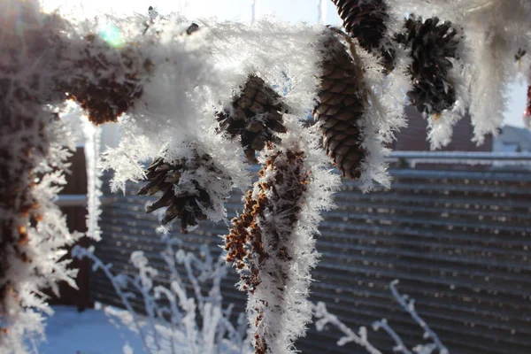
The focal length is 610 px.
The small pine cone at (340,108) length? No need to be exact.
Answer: Roughly 10 cm
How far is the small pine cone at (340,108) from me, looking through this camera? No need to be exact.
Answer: Roughly 45 cm
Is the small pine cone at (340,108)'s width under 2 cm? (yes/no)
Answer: No
